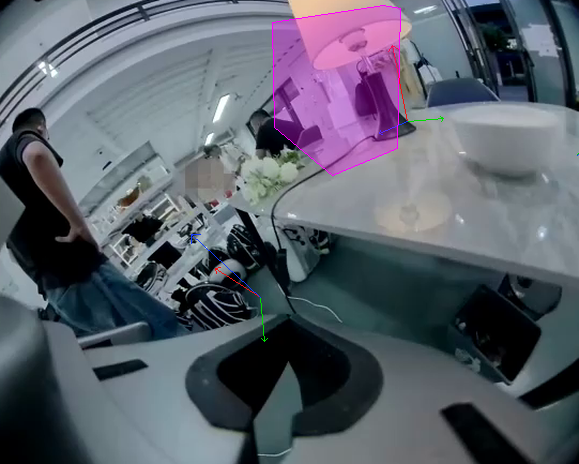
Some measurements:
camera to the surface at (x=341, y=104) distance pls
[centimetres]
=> 234.9 cm.
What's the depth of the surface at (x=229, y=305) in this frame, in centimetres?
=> 93.6 cm.
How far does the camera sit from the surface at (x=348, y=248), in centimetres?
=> 111.3 cm.
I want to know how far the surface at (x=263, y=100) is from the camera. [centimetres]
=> 404.1 cm.
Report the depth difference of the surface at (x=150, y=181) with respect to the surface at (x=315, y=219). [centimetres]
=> 101.4 cm.
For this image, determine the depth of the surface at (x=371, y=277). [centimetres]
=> 84.0 cm.
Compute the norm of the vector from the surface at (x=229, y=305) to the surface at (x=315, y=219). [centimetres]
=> 99.6 cm.
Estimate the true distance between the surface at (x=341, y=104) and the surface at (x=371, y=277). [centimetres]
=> 294.6 cm.
